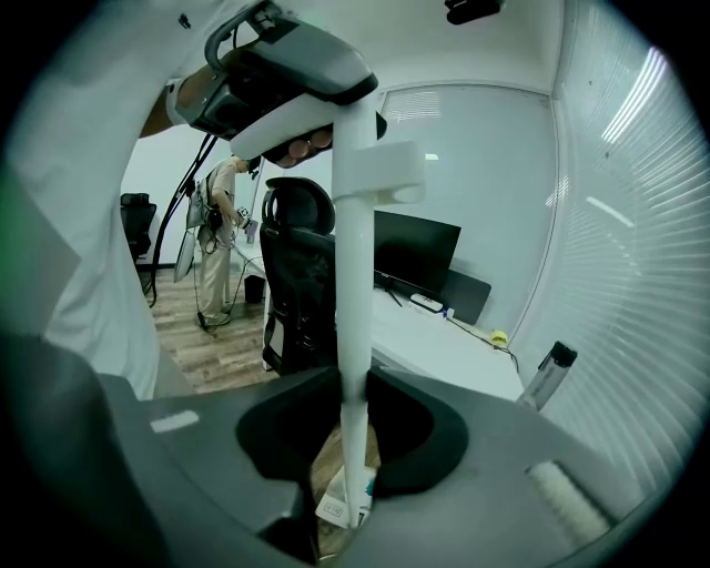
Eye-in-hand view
Where in the image do you see the thin white pole, and how far from the camera (in centimeters)?
Answer: (355,276), 9.2 cm
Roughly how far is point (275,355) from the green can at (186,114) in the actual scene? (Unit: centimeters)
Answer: Not in view
